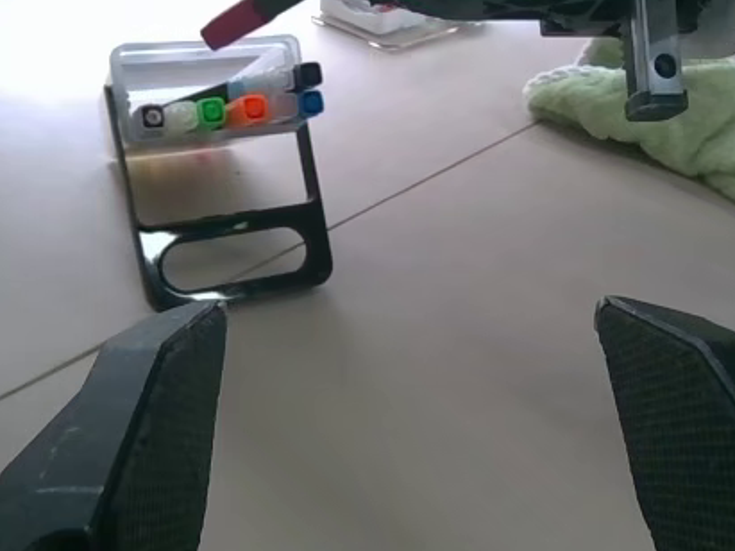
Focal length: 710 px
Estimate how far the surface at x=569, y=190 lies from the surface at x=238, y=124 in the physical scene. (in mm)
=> 214 millimeters
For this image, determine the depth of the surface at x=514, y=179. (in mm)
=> 401 millimeters
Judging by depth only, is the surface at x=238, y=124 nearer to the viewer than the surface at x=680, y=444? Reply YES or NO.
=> NO
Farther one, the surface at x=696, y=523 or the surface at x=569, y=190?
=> The surface at x=569, y=190
